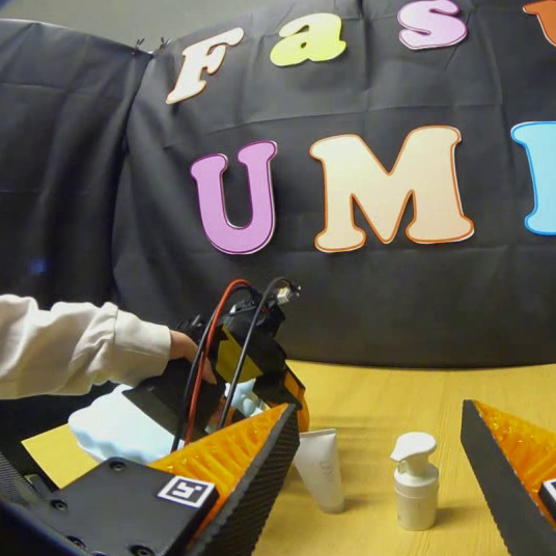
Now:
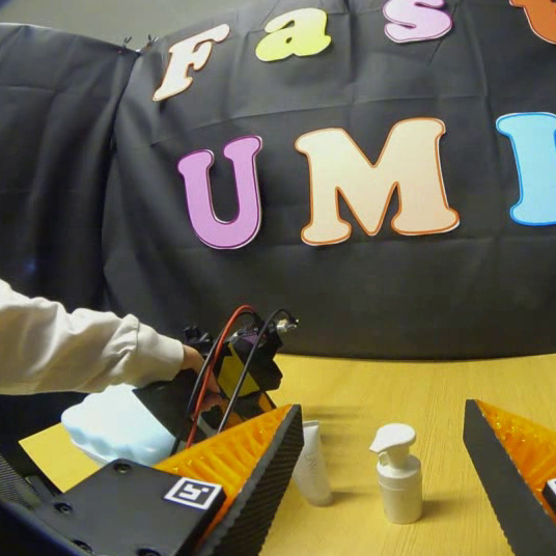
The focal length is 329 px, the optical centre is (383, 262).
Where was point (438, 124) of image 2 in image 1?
[453, 132]
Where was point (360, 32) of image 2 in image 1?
[375, 38]
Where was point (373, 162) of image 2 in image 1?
[389, 169]
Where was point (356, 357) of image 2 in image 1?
[368, 364]
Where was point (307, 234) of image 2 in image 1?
[321, 241]
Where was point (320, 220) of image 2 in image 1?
[334, 227]
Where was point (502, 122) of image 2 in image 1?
[517, 131]
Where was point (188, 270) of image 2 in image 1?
[199, 274]
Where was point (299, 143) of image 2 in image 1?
[314, 149]
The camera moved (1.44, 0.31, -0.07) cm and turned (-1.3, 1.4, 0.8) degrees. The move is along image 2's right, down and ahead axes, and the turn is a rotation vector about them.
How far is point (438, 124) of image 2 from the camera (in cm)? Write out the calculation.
Same point in image 1: (453, 132)
Lens distortion: too large to triangulate
Depth ≈ 72.0 cm
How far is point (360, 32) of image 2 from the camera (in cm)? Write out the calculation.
Same point in image 1: (375, 38)
Lens distortion: too large to triangulate
Depth ≈ 75.7 cm
